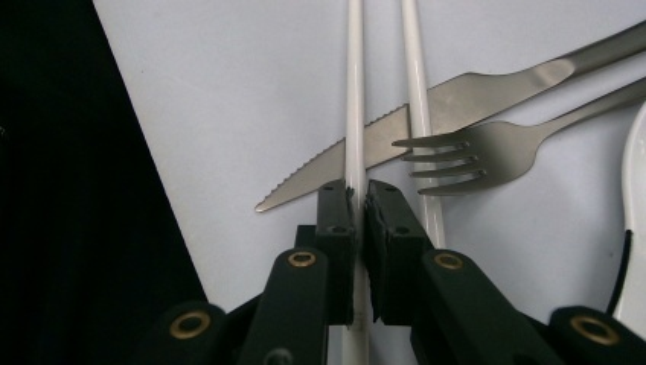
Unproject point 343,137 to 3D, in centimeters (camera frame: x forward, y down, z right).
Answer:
(12.3, -1.7, 0.8)

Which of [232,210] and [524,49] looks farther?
[524,49]

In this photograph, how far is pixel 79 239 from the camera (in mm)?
170

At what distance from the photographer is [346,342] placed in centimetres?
8.2

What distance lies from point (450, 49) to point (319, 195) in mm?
91

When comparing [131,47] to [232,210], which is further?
[131,47]

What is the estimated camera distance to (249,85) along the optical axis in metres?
0.132

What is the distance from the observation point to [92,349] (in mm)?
158

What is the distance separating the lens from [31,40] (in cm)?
19.9

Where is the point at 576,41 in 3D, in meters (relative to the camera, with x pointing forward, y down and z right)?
(0.135, -0.058, 0.105)

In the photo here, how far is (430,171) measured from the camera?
0.380 feet

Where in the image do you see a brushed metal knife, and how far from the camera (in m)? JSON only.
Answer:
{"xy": [457, 98], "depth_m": 0.127}

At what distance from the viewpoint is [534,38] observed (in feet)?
0.448

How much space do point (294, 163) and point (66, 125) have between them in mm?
148

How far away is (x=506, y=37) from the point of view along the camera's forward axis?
137 millimetres

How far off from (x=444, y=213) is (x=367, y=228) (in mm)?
39

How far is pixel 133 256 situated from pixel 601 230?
204mm

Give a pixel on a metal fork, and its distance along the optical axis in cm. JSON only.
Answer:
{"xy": [486, 149], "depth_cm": 11.7}
